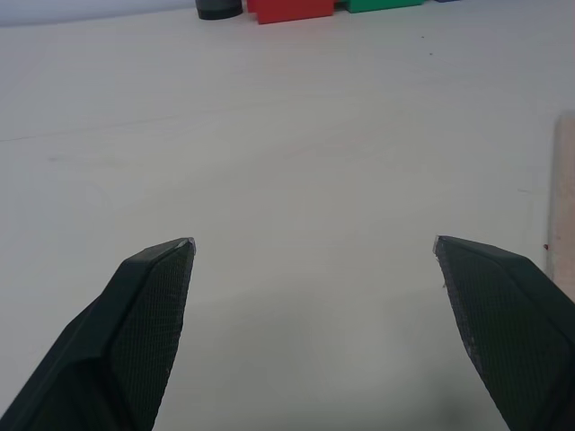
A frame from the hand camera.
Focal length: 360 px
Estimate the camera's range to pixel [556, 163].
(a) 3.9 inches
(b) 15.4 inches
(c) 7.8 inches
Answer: c
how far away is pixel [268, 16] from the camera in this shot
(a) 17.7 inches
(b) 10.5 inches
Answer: a
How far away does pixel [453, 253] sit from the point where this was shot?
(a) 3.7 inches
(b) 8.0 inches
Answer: a
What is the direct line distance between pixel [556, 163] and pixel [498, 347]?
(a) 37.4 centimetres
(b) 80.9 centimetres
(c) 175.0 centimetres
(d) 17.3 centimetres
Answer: d
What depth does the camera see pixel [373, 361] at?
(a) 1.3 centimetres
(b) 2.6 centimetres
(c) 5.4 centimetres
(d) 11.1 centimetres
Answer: d
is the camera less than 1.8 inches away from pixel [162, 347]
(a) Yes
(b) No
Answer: b
